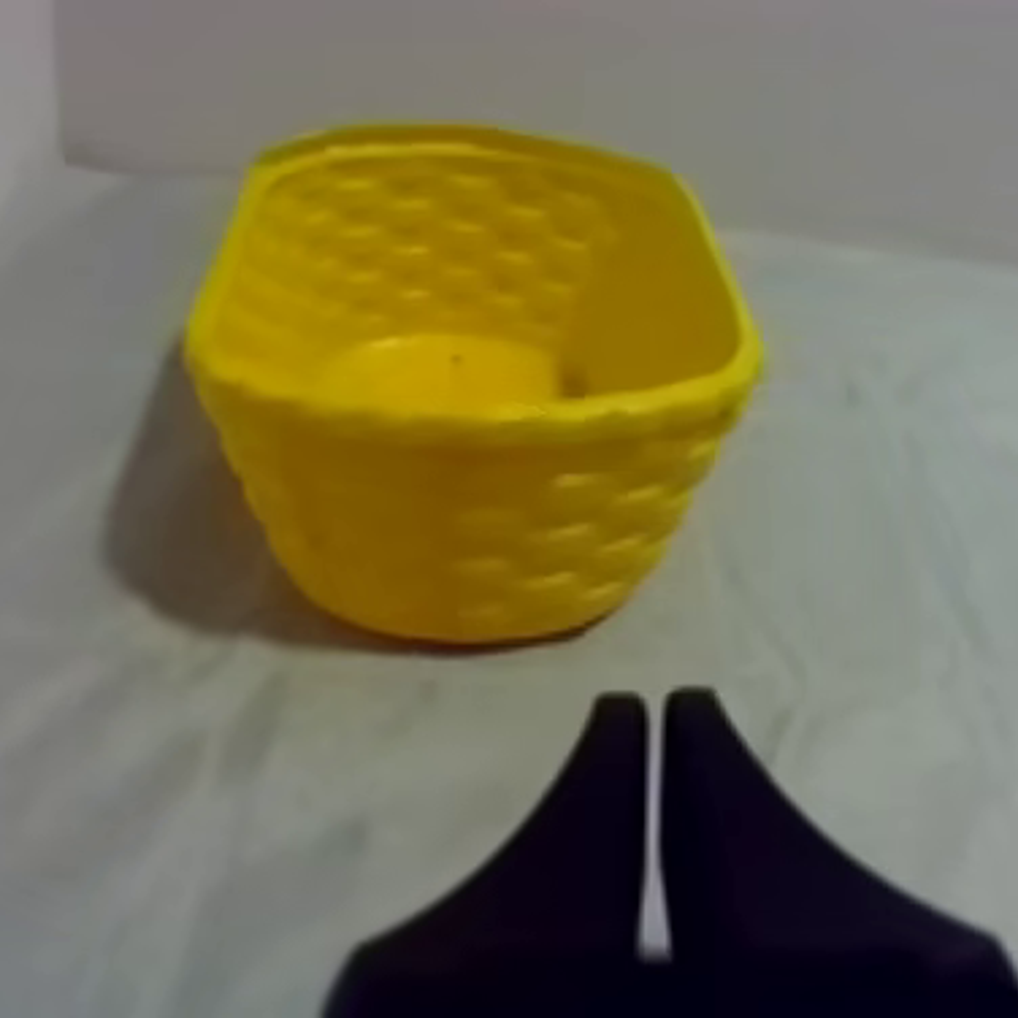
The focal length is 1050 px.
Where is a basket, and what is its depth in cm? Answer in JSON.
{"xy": [472, 350], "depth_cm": 51.3}
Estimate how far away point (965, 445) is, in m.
0.523
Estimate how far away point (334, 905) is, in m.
0.287
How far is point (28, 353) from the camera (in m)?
0.476
